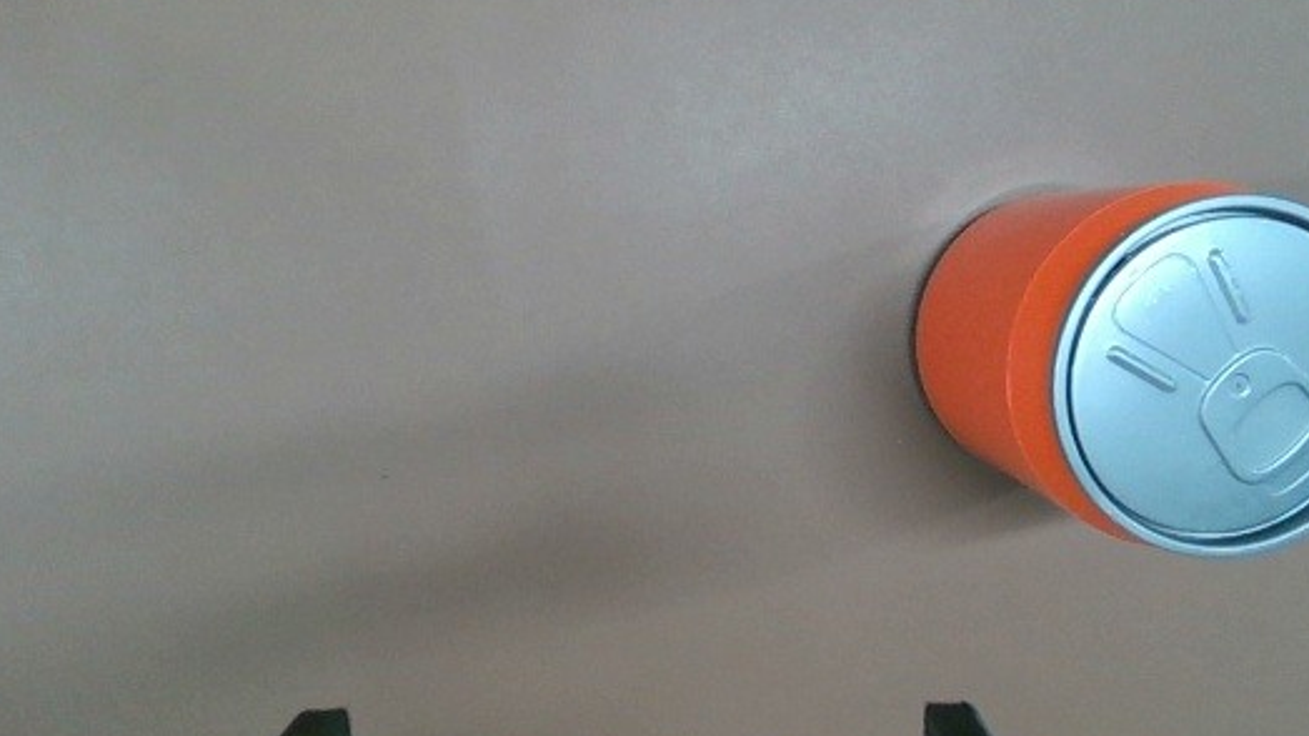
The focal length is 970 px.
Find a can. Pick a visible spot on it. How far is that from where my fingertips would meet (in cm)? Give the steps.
Where the fingertips would meet: at (640, 719), depth ≈ 16.4 cm
Can: at (1180, 356), depth ≈ 43.5 cm
Forward = object depth - fingertip depth = 43.5 - 16.4 = 27.1 cm
Right of the fingertips ≈ 22.6 cm
Down from the fingertips ≈ -6.4 cm
Total distance = √(forward² + right² + down²) = √(27.1² + 22.6² + (-6.4)²) = 35.9 cm
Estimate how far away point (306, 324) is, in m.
0.611
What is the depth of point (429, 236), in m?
0.607
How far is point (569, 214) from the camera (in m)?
0.610
